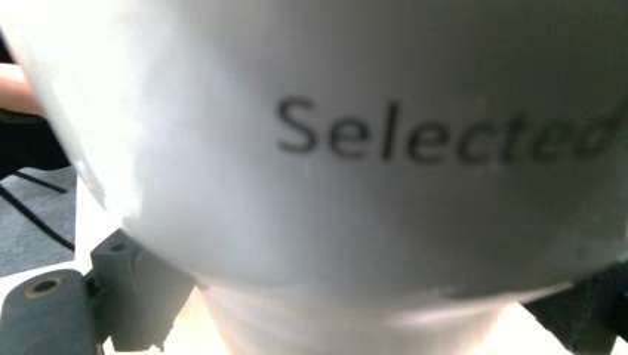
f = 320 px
Is point <19, 253> or point <64, 197> the nearer one? Reply in plain English.
Point <19, 253> is nearer the lens.
From the camera's point of view, is point <34, 156> more than 62 centimeters away? True or false?
True
how far is it point <19, 253> to point <34, 156>
Reply in plain English.
Looks like 37 centimeters.
